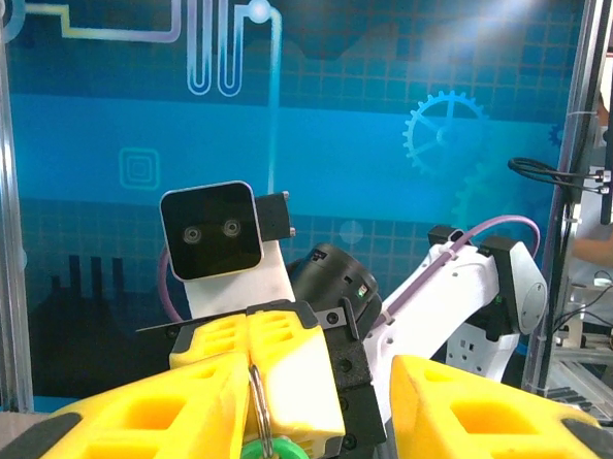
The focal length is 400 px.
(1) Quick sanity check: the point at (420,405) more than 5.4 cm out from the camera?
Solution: yes
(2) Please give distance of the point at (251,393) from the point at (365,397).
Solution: 9.2 cm
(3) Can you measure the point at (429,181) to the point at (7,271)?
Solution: 80.6 cm
